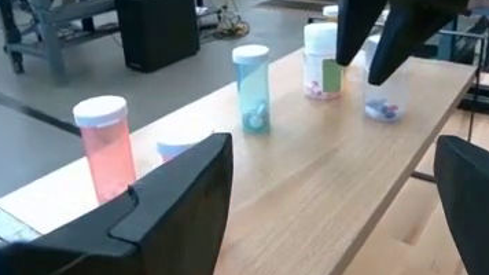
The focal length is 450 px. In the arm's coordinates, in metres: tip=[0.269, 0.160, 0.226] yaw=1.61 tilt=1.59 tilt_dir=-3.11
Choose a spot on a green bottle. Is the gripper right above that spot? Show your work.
Green bottle: pixel (252, 87)
Spot straight below the gripper: below the image
Offset right in the image ≈ -0.049 m
Offset up in the image ≈ 0.209 m
Image right, in the arm's axes = (cos(yaw), sin(yaw)) = (cos(1.61), sin(1.61)) = (-0.039, 0.999)
Image up, in the arm's axes = (-sin(yaw), cos(yaw)) = (-0.999, -0.039)
Move = offset right · image right + offset up · image up = -0.049 · (-0.039, 0.999) + 0.209 · (-0.999, -0.039) = (-0.207, -0.057) m
Goal = tip + move = (0.269, 0.160) + (-0.207, -0.057) = (0.062, 0.103) m
Length of the move = √((-0.207)² + (-0.057)²) = 0.215 m
Lined up (within 0.02 m)? 0.215 ≥ 0.02, so no
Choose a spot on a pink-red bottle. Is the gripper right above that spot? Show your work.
Pink-red bottle: pixel (106, 145)
Spot straight below the gripper: below the image
Offset right in the image ≈ -0.118 m
Offset up in the image ≈ 0.116 m
Image right, in the arm's axes = (cos(yaw), sin(yaw)) = (cos(1.61), sin(1.61)) = (-0.039, 0.999)
Image up, in the arm's axes = (-sin(yaw), cos(yaw)) = (-0.999, -0.039)
Move = offset right · image right + offset up · image up = -0.118 · (-0.039, 0.999) + 0.116 · (-0.999, -0.039) = (-0.111, -0.122) m
Goal = tip + move = (0.269, 0.160) + (-0.111, -0.122) = (0.158, 0.038) m
Length of the move = √((-0.111)² + (-0.122)²) = 0.165 m
Lined up (within 0.02 m)? 0.165 ≥ 0.02, so no
